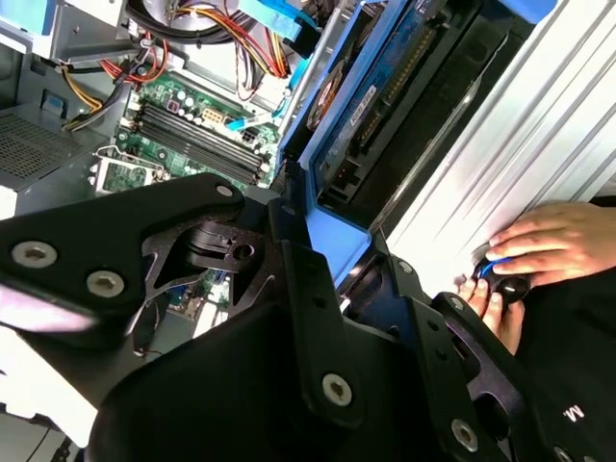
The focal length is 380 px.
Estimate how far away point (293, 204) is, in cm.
12.3
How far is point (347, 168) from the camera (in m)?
0.134
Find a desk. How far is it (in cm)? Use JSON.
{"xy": [539, 106], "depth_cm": 40.0}
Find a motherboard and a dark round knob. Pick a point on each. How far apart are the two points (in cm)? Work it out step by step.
Motherboard: pixel (182, 135), depth ~ 39.9 cm
Dark round knob: pixel (502, 281), depth ~ 44.9 cm
Offset across the image ~ 39.7 cm
Depth offset = 44.9 - 39.9 = 5.0 cm
Straight-line distance = sqrt(offset across the image**2 + depth offset**2) = sqrt(39.7**2 + 5.0**2) = 40.0 cm
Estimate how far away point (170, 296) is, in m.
0.465
